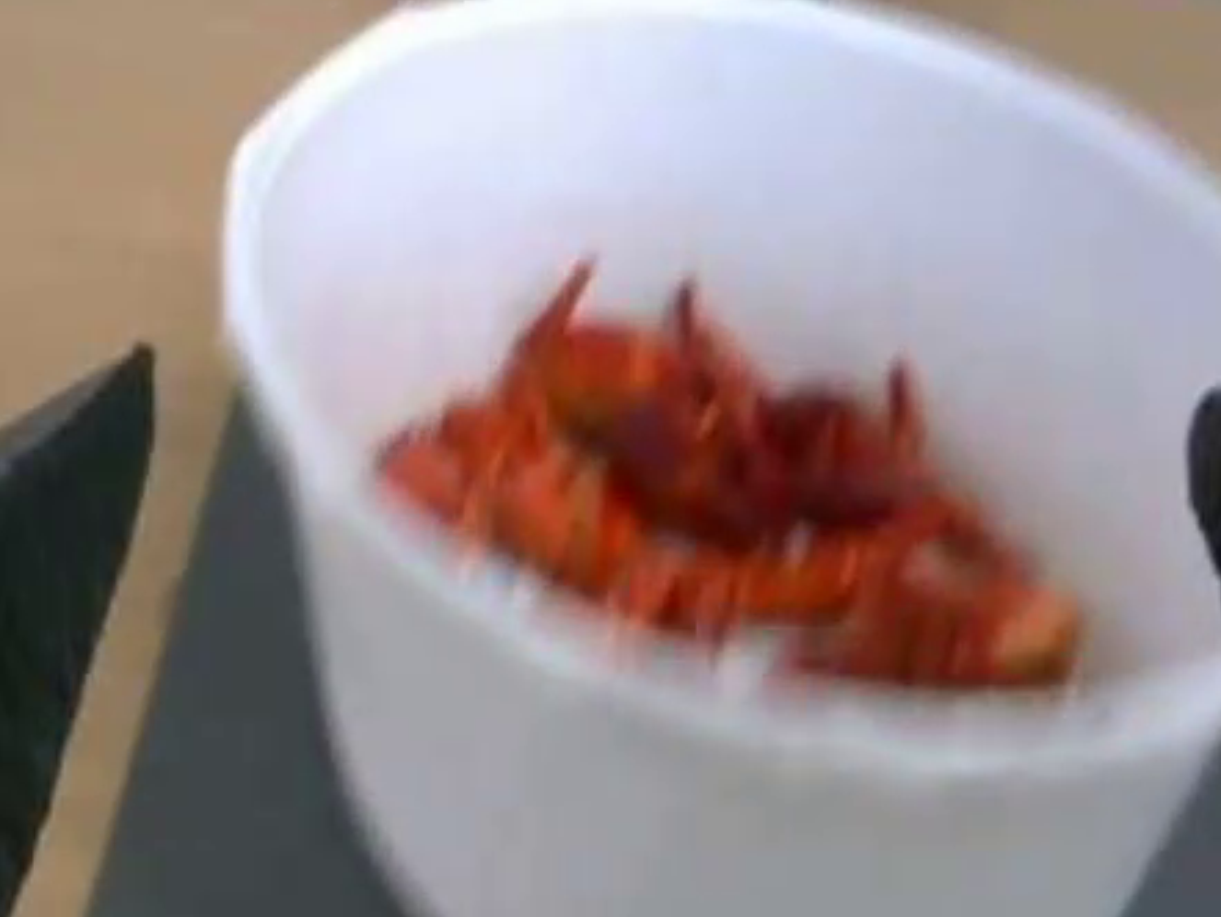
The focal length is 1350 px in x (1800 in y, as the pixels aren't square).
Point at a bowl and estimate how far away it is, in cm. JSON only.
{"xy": [783, 545], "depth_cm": 33.4}
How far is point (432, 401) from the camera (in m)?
0.357
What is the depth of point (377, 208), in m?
0.332
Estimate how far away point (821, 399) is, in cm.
36.3
